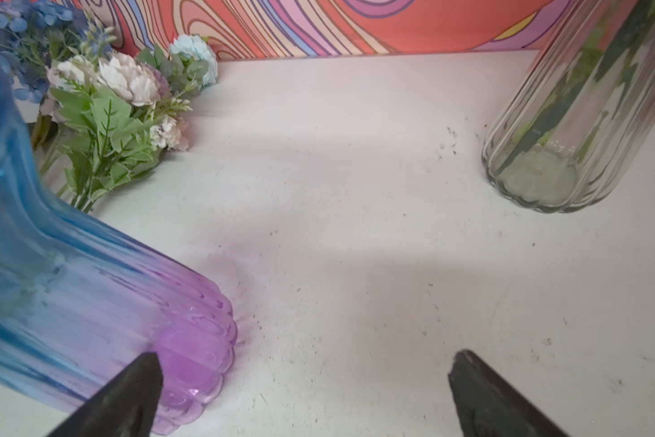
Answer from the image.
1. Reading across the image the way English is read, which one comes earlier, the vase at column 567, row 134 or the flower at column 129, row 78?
The flower
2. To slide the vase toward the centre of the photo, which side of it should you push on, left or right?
Right
